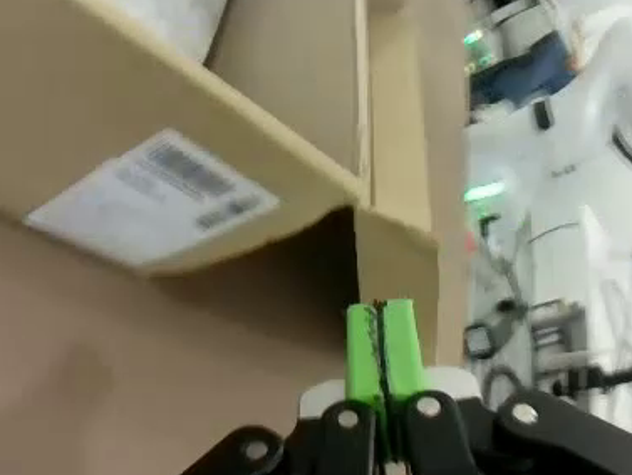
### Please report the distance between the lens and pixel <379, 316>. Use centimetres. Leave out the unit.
14.8

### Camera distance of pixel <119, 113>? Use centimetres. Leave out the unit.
15.5

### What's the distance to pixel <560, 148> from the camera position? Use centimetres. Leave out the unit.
77.3

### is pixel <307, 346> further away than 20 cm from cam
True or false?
True

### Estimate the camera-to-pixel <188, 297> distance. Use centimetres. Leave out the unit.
28.2

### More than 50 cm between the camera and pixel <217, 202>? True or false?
False

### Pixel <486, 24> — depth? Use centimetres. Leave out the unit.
248.7

